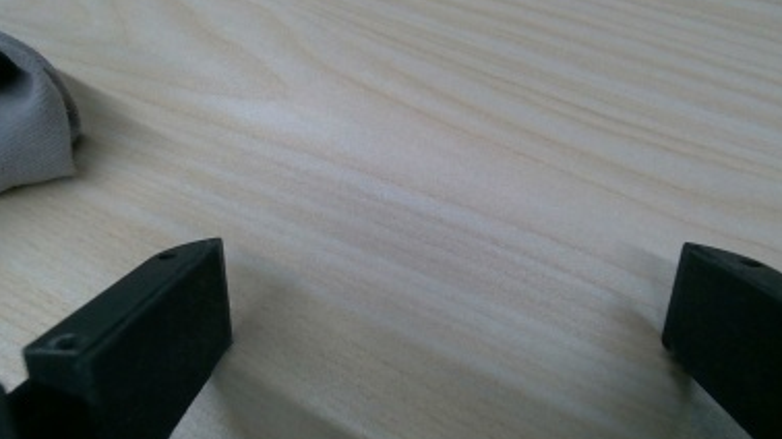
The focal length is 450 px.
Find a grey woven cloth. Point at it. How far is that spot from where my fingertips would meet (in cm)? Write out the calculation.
Where the fingertips would meet: at (436, 247), depth: about 11.2 cm
Grey woven cloth: at (19, 106), depth: about 9.8 cm
Ahead = object depth - fingertip depth = 9.8 - 11.2 = -1.4 cm
Right of the fingertips: about -9.2 cm
Down from the fingertips: about -3.2 cm
Distance = sqrt(ahead^2 + right^2 + down^2) = sqrt((-1.4)^2 + (-9.2)^2 + (-3.2)^2) = 9.8 cm
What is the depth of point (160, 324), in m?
0.063
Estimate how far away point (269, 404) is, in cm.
9.1
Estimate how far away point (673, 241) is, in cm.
10.8
